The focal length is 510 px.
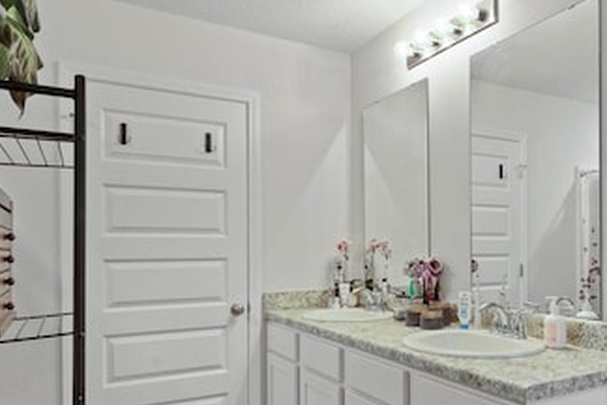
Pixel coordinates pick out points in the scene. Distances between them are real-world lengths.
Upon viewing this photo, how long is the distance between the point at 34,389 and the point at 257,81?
190 cm

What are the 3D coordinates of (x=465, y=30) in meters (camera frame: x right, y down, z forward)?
(0.74, -0.76, 2.26)

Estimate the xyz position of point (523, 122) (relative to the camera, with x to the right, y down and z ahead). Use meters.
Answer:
(0.91, -0.32, 2.01)

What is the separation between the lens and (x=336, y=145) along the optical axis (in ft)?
10.4

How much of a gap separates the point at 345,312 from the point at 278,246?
0.56m

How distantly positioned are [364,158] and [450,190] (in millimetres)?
767

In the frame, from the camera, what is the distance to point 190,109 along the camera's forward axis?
2.81m

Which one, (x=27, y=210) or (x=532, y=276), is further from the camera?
(x=27, y=210)

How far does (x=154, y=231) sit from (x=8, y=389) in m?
0.93

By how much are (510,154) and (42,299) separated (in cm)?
219

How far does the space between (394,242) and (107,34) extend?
5.86 feet

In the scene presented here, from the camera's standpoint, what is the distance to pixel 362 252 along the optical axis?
120 inches

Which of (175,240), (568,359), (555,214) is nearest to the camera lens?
(568,359)

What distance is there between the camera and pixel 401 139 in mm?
2738

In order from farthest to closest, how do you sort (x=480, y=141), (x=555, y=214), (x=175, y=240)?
(x=175, y=240), (x=480, y=141), (x=555, y=214)

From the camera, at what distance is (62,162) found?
245 centimetres

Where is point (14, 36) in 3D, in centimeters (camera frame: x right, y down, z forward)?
(-54, -31, 108)

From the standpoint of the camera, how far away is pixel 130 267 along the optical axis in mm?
2623

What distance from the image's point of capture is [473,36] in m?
2.24

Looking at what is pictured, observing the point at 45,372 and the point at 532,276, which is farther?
the point at 45,372

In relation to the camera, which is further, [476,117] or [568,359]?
[476,117]

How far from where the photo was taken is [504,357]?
150 cm

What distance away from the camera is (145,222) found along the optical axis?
105 inches
